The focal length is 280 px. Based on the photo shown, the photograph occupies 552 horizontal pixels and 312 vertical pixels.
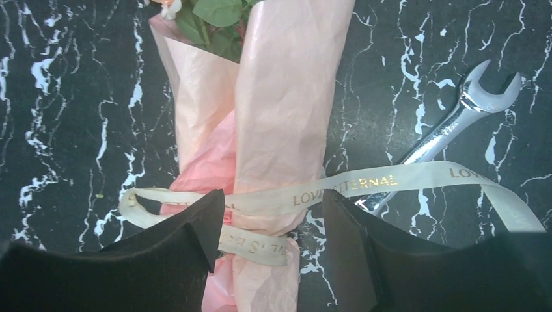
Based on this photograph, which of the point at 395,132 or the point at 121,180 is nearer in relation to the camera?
the point at 395,132

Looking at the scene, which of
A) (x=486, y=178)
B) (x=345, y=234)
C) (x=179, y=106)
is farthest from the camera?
(x=486, y=178)

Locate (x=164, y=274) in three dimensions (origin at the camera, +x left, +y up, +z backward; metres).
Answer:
(0.028, -0.029, -0.069)

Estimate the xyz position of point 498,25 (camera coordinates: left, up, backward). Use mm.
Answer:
(-205, 124, -258)

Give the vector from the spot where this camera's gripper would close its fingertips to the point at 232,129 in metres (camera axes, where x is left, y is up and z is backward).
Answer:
(0.033, 0.042, -0.074)

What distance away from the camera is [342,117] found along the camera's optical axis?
284mm

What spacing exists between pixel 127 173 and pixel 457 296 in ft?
1.124

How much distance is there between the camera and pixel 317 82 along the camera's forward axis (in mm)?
220

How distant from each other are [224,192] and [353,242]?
0.172 m

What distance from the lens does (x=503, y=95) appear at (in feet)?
0.831

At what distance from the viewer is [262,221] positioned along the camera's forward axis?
0.238 m

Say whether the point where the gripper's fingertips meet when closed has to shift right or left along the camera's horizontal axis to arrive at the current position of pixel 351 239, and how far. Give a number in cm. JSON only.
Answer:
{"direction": "right", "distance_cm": 2.6}

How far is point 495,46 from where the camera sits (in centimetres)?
25.9

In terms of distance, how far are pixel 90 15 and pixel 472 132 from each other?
0.424m

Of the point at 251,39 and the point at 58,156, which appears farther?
the point at 58,156

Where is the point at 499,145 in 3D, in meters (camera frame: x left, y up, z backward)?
(-0.211, 0.013, -0.264)

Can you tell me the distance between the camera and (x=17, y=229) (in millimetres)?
350

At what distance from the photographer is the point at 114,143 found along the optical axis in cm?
32.2

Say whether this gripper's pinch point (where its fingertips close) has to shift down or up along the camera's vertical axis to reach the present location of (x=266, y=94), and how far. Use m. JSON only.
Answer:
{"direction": "up", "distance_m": 0.067}

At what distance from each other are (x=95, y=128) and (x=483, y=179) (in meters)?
0.409

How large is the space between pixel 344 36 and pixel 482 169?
0.185 metres

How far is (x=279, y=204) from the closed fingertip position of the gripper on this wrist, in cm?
8.9

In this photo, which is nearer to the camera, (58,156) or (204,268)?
(204,268)

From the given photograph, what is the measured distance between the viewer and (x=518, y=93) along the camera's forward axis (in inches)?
9.97

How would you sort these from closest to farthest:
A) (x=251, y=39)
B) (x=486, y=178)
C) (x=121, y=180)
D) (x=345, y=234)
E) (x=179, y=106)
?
(x=345, y=234) → (x=251, y=39) → (x=179, y=106) → (x=486, y=178) → (x=121, y=180)

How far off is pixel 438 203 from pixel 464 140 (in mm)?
65

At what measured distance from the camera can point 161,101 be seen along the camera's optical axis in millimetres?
311
